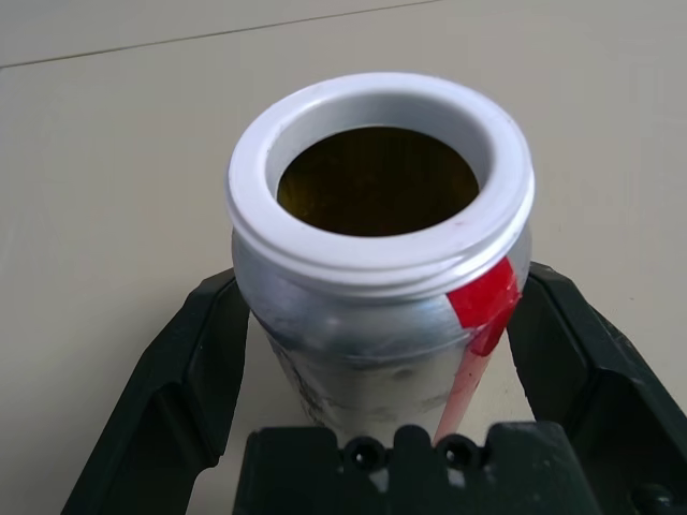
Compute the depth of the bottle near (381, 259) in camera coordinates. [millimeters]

63

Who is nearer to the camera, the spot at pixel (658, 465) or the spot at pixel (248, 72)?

spot at pixel (658, 465)

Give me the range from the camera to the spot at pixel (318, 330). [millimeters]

71

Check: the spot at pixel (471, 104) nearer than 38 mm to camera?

No.

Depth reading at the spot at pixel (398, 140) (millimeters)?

94

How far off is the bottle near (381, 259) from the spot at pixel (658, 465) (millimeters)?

54

